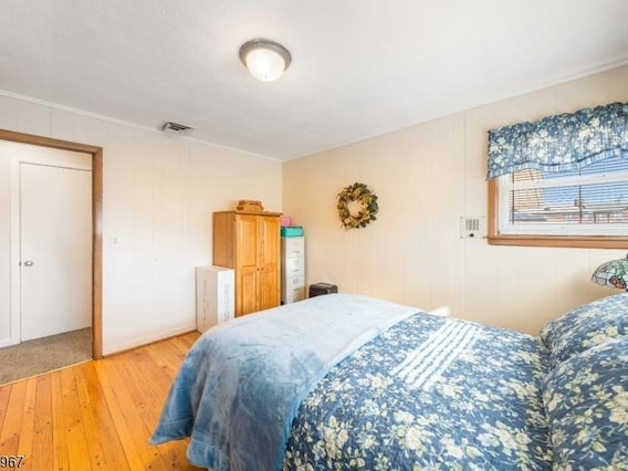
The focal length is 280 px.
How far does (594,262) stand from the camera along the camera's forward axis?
2.01 m

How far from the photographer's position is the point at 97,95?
2412 mm

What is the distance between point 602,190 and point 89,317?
5.60 m

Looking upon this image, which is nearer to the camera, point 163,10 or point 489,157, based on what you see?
point 163,10

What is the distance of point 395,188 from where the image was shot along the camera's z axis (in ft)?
10.4

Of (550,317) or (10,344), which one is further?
(10,344)

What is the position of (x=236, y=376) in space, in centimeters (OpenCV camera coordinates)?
(-35, 63, 127)

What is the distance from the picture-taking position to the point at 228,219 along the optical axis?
137 inches

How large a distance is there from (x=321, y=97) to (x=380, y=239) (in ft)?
5.51

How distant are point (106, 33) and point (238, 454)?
2323 millimetres

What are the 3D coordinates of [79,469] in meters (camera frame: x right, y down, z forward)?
(-1.29, 1.28, 1.56)

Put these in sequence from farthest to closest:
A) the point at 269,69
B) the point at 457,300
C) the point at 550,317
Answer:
the point at 457,300 > the point at 550,317 > the point at 269,69

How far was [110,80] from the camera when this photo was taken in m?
2.16

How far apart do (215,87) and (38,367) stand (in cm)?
303

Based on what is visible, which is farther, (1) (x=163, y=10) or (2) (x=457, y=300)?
(2) (x=457, y=300)

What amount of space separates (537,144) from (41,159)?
5.13 meters

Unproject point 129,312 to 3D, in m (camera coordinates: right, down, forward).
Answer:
(-1.98, 0.83, 3.06)

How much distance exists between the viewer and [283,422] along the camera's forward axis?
103 centimetres

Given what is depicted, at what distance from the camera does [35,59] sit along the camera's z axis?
1.92 metres

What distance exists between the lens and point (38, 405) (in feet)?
6.92

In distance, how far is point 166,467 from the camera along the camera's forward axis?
1.58m

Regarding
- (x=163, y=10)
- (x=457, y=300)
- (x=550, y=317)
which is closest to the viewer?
(x=163, y=10)

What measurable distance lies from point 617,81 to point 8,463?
4.49 meters
